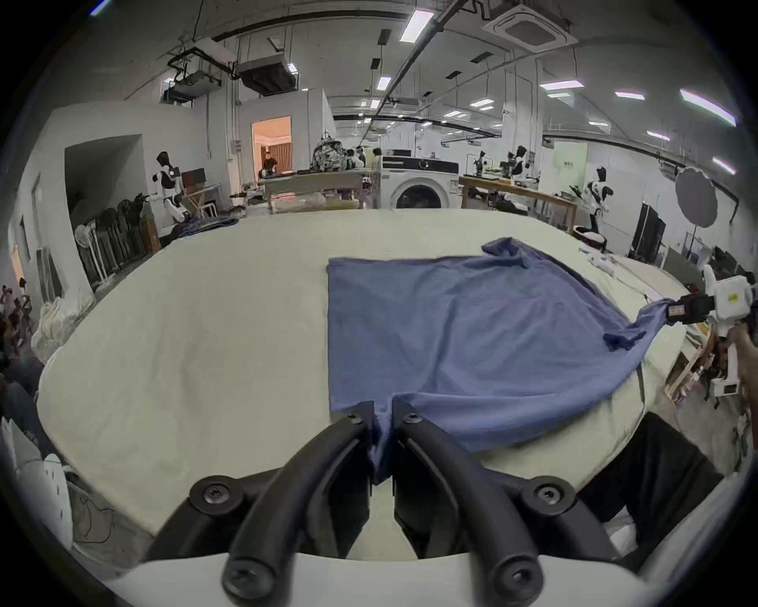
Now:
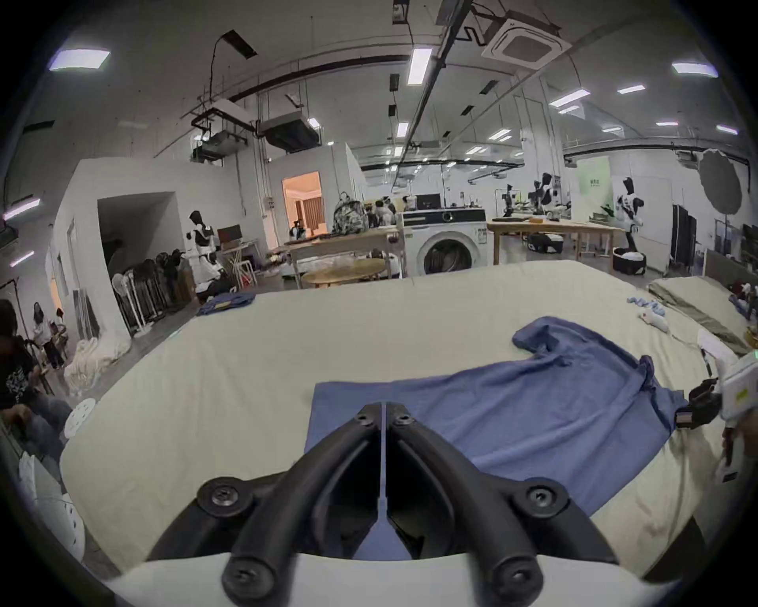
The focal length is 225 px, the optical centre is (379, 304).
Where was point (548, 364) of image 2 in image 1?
[511, 261]
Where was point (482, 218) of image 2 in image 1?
[455, 171]
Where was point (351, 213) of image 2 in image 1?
[331, 152]
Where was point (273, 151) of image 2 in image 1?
[247, 93]
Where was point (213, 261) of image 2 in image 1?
[178, 204]
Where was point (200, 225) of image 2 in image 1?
[167, 167]
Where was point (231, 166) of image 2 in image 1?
[200, 108]
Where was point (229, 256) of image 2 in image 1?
[193, 199]
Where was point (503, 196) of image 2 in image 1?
[475, 161]
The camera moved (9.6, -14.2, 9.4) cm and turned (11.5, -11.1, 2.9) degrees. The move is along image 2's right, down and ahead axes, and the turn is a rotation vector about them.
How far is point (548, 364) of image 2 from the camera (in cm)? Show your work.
Same point in image 1: (511, 261)
Lens distortion: too large to triangulate
Depth: about 33.8 cm
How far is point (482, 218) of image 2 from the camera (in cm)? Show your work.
Same point in image 1: (455, 171)
Lens distortion: too large to triangulate
Depth: about 134.8 cm
